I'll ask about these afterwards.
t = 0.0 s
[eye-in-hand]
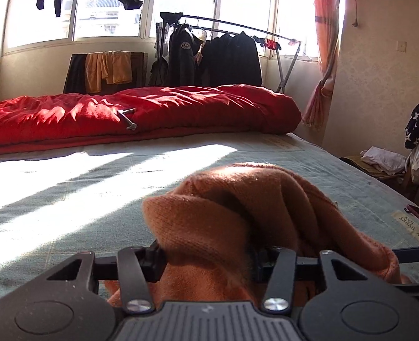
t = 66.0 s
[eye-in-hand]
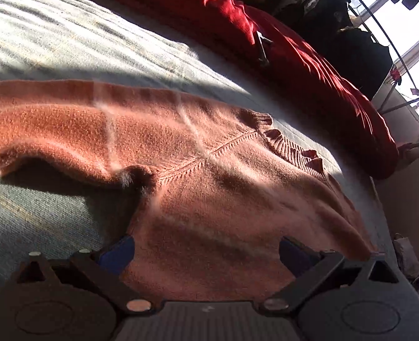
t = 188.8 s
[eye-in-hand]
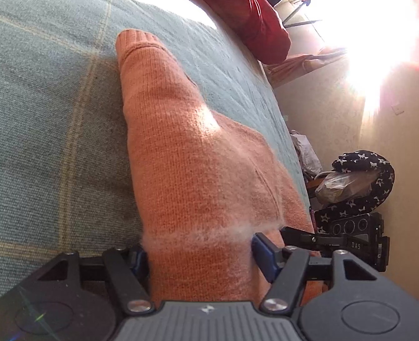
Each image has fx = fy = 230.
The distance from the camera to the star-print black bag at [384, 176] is 3 ft.
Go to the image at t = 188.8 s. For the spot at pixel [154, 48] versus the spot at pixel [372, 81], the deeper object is the spot at pixel [372, 81].
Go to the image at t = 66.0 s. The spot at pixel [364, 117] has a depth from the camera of 2 ft.
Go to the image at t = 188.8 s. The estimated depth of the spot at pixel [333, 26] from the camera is 6 ft.
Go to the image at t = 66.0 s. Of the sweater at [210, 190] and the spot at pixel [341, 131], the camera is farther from the spot at pixel [341, 131].
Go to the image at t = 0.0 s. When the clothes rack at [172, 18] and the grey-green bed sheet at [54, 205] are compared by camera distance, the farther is the clothes rack.
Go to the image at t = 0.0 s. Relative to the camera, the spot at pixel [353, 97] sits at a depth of 5 ft.
